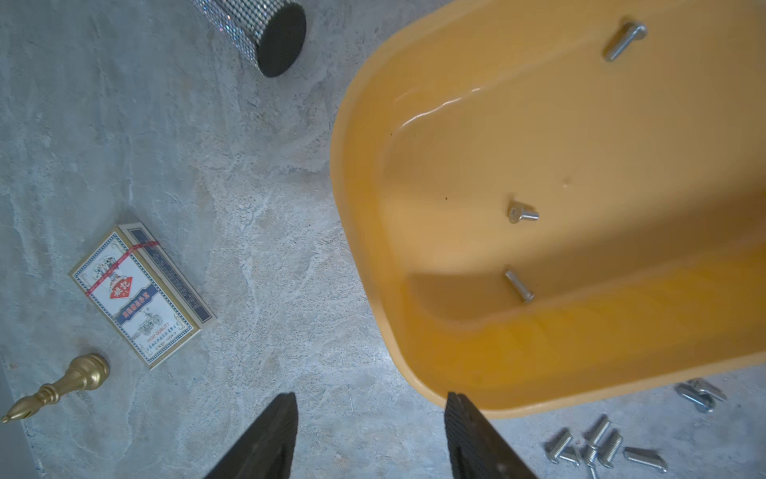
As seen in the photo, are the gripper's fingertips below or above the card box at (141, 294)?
below
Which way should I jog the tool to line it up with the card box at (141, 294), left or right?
left
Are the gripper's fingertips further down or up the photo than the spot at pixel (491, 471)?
up
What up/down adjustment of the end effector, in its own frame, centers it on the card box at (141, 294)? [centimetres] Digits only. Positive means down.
2.4
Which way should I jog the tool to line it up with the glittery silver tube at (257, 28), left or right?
left
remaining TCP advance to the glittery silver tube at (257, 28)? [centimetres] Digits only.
9.8
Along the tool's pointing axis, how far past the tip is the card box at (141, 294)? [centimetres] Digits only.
9.2
